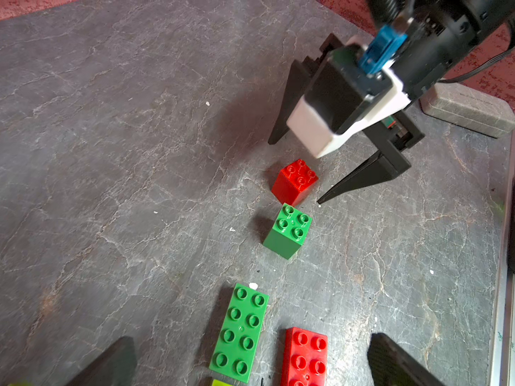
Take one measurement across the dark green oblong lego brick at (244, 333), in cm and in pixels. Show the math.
Physical size ≈ 3.1 cm
Opposite edges: (222, 326), (258, 338)
Size in pixels = √((258 − 222)² + (338 − 326)²) = 38 px
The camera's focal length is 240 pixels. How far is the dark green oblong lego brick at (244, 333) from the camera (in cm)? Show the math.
Depth = focal length × physical size / size in pixels = 240 × 3.1 / 38 = 19.6 cm
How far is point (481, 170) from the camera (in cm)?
39.4
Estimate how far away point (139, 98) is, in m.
0.31
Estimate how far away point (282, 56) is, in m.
0.43
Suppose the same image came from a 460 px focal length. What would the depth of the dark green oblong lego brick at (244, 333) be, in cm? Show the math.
Depth = focal length × physical size / size in pixels = 460 × 3.1 / 38 = 37.5 cm
